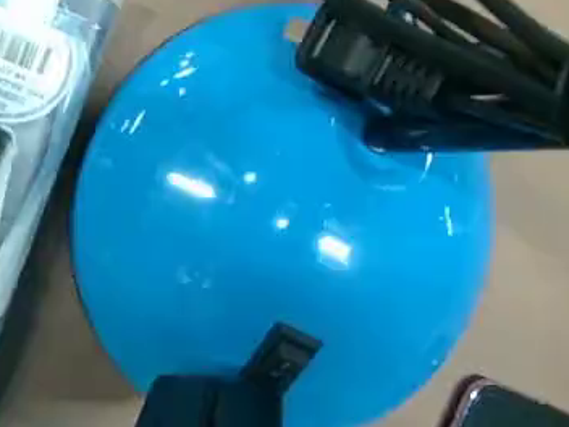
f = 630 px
<question>From this vantage point, how far off is the packaged magazines at column 15, row 112 (inches)? Answer in JSON.</question>
<answer>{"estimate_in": 6.5}</answer>
<question>From this vantage point, how far off is the surface at column 89, row 283 (inches)? Answer in JSON.</question>
<answer>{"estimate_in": 6.8}</answer>
<question>From this vantage point, how far off is the surface at column 16, row 194 (inches)? Answer in JSON.</question>
<answer>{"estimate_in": 6.5}</answer>
<question>From this vantage point, how far off is the surface at column 21, row 63 (inches)? Answer in JSON.</question>
<answer>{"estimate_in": 6.4}</answer>
<question>From this vantage point, how far off is the surface at column 55, row 204 (inches)? Answer in JSON.</question>
<answer>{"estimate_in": 7.1}</answer>
<question>From this vantage point, how far off is the surface at column 282, row 157 (inches)? Answer in JSON.</question>
<answer>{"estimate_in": 7.2}</answer>
